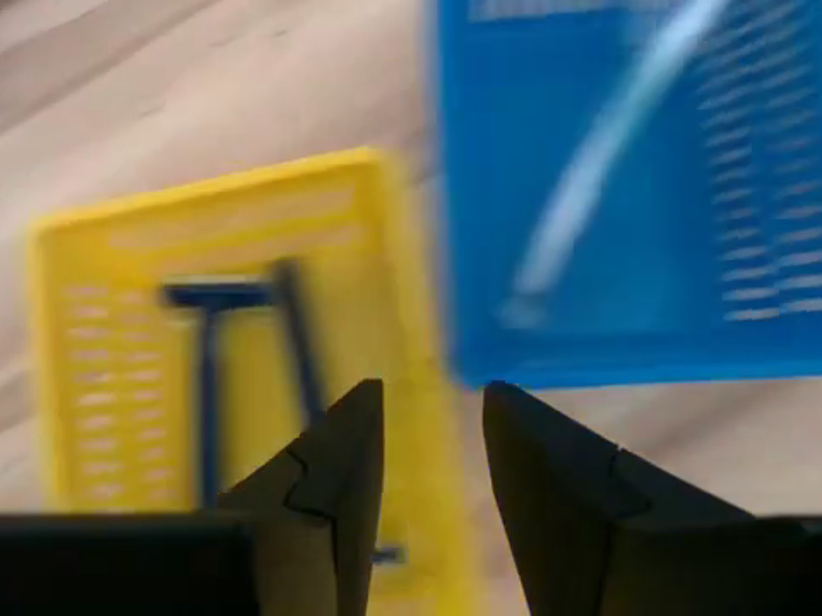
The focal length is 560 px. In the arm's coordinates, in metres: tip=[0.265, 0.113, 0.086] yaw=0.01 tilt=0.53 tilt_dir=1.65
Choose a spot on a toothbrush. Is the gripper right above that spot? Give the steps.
Toothbrush: at (673, 45)
Where the gripper would land: (431, 411)
Offset right in the picture ≈ 0.094 m
Offset up in the picture ≈ 0.136 m
Picture right, in the arm's axes = (cos(yaw), sin(yaw)) = (cos(0.01), sin(0.01)) = (1.000, 0.010)
Picture up, in the arm's axes = (-sin(yaw), cos(yaw)) = (-0.010, 1.000)
Move = offset right × picture right + offset up × picture up = 0.094 × (1.000, 0.010) + 0.136 × (-0.010, 1.000) = (0.093, 0.137) m
New position = tip + move = (0.265, 0.113) + (0.093, 0.137) = (0.358, 0.250) m
Length of the move = √(0.093² + 0.137²) = 0.166 m
Lined up (within 0.02 m)? 0.166 ≥ 0.02, so no
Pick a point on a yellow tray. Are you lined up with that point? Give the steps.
Yellow tray: at (315, 211)
Where the gripper would land: (431, 411)
Offset right in the picture ≈ -0.035 m
Offset up in the picture ≈ 0.063 m
Picture right, in the arm's axes = (cos(yaw), sin(yaw)) = (cos(0.01), sin(0.01)) = (1.000, 0.010)
Picture up, in the arm's axes = (-sin(yaw), cos(yaw)) = (-0.010, 1.000)
Move = offset right × picture right + offset up × picture up = -0.035 × (1.000, 0.010) + 0.063 × (-0.010, 1.000) = (-0.036, 0.063) m
New position = tip + move = (0.265, 0.113) + (-0.036, 0.063) = (0.229, 0.176) m
Length of the move = √((-0.036)² + 0.063²) = 0.073 m
Lined up (within 0.02 m)? 0.073 ≥ 0.02, so no
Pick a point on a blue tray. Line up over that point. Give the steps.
Blue tray: at (718, 283)
Where the gripper would land: (431, 411)
Offset right in the picture ≈ 0.103 m
Offset up in the picture ≈ 0.045 m
Picture right, in the arm's axes = (cos(yaw), sin(yaw)) = (cos(0.01), sin(0.01)) = (1.000, 0.010)
Picture up, in the arm's axes = (-sin(yaw), cos(yaw)) = (-0.010, 1.000)
Move = offset right × picture right + offset up × picture up = 0.103 × (1.000, 0.010) + 0.045 × (-0.010, 1.000) = (0.103, 0.046) m
New position = tip + move = (0.265, 0.113) + (0.103, 0.046) = (0.368, 0.159) m
Length of the move = √(0.103² + 0.046²) = 0.113 m
Lined up before moving (within 0.02 m)? 0.113 ≥ 0.02, so no
